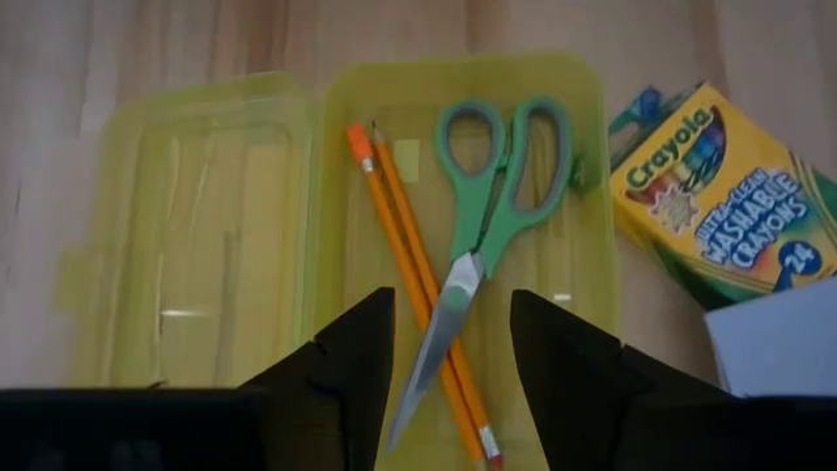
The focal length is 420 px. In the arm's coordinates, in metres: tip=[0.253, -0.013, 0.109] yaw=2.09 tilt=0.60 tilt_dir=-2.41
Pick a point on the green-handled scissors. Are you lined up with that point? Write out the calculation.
Green-handled scissors: pixel (487, 229)
Spot straight below the gripper: (473, 328)
Offset right in the picture ≈ 0.009 m
Offset up in the picture ≈ 0.049 m
Picture right, in the arm's axes = (cos(yaw), sin(yaw)) = (cos(2.09), sin(2.09)) = (-0.496, 0.868)
Picture up, in the arm's axes = (-sin(yaw), cos(yaw)) = (-0.868, -0.496)
Move = offset right × picture right + offset up × picture up = 0.009 × (-0.496, 0.868) + 0.049 × (-0.868, -0.496) = (-0.047, -0.016) m
Target = tip + move = (0.253, -0.013) + (-0.047, -0.016) = (0.206, -0.029) m
Distance to move = √((-0.047)² + (-0.016)²) = 0.050 m
Lined up (within 0.02 m)? 0.050 ≥ 0.02, so no
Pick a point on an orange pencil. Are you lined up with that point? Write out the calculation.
Orange pencil: pixel (358, 139)
Spot straight below the gripper: (473, 328)
Offset right in the picture ≈ -0.059 m
Offset up in the picture ≈ 0.102 m
Picture right, in the arm's axes = (cos(yaw), sin(yaw)) = (cos(2.09), sin(2.09)) = (-0.496, 0.868)
Picture up, in the arm's axes = (-sin(yaw), cos(yaw)) = (-0.868, -0.496)
Move = offset right × picture right + offset up × picture up = -0.059 × (-0.496, 0.868) + 0.102 × (-0.868, -0.496) = (-0.059, -0.102) m
Target = tip + move = (0.253, -0.013) + (-0.059, -0.102) = (0.194, -0.115) m
Distance to move = √((-0.059)² + (-0.102)²) = 0.118 m
Lined up (within 0.02 m)? 0.118 ≥ 0.02, so no
